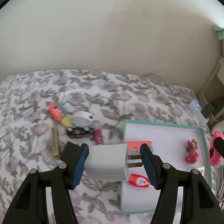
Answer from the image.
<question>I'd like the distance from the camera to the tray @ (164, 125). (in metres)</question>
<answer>0.280 metres</answer>
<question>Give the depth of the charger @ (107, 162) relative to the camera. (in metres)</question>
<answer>0.091 metres</answer>
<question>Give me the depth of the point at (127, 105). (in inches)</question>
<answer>13.2 inches</answer>
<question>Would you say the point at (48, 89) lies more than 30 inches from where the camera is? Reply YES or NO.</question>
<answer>NO</answer>
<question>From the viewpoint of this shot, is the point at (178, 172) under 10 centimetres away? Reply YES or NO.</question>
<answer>YES</answer>
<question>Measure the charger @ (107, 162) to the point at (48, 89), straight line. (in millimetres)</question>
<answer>405 millimetres</answer>
